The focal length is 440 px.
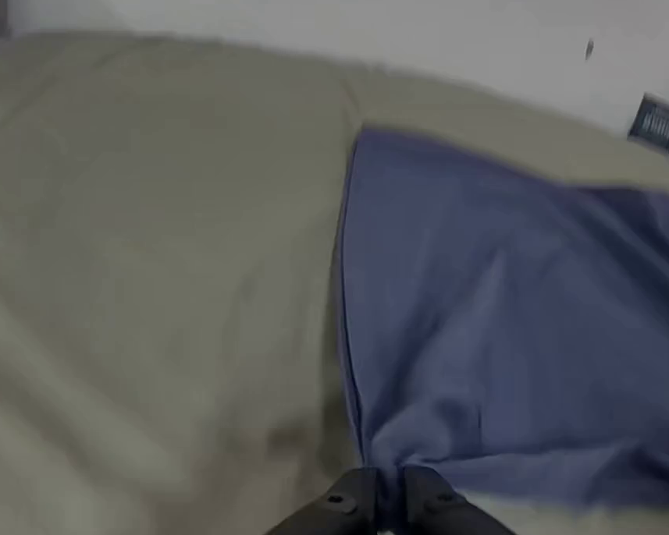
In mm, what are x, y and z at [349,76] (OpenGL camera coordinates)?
(21, 354, -776)

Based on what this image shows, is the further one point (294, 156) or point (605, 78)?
point (605, 78)

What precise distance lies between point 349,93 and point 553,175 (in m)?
0.346

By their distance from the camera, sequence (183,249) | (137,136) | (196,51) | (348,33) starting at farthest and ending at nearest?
(348,33)
(196,51)
(137,136)
(183,249)

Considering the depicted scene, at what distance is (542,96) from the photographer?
1.021 metres

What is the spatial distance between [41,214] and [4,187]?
2.89 inches

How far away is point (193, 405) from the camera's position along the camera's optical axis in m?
0.217

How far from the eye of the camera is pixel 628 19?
0.866 metres

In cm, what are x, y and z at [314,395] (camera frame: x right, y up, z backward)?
(-1.2, -6.9, -23.5)

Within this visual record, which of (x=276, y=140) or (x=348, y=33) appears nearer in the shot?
(x=276, y=140)

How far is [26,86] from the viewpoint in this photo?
1.776ft

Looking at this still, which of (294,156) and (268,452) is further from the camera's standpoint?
(294,156)

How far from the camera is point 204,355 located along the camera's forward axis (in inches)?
9.62

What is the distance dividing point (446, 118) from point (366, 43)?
1.476 feet

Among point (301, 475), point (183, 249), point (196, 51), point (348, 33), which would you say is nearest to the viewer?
point (301, 475)

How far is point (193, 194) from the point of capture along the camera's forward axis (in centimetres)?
36.8

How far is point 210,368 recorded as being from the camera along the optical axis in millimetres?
238

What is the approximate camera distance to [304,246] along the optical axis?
0.337m

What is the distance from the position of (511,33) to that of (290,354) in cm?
103.2

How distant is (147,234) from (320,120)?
0.309m

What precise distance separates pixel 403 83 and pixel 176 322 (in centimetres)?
72.4

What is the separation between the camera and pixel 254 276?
0.301 m

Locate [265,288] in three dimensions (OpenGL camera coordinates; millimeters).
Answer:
(-47, -14, -295)
